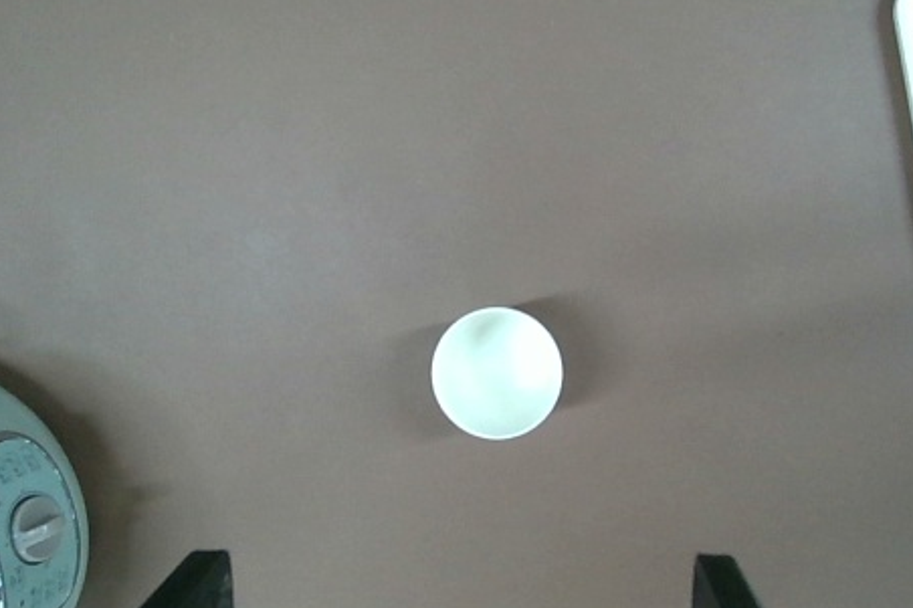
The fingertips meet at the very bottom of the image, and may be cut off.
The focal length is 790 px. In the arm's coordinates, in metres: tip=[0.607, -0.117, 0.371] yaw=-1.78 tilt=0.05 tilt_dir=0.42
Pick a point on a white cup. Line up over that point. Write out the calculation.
White cup: at (497, 362)
Where the gripper would land: (513, 370)
Offset right in the picture ≈ -0.010 m
Offset up in the picture ≈ 0.005 m
Picture right, in the arm's axes = (cos(yaw), sin(yaw)) = (cos(-1.78), sin(-1.78)) = (-0.208, -0.978)
Picture up, in the arm's axes = (-sin(yaw), cos(yaw)) = (0.978, -0.208)
Move = offset right · picture right + offset up · picture up = -0.010 · (-0.208, -0.978) + 0.005 · (0.978, -0.208) = (0.007, 0.009) m
Target = tip + move = (0.607, -0.117) + (0.007, 0.009) = (0.614, -0.108) m
Distance to move = √(0.007² + 0.009²) = 0.011 m
Lined up before moving (within 0.02 m)? 0.011 < 0.02, so yes
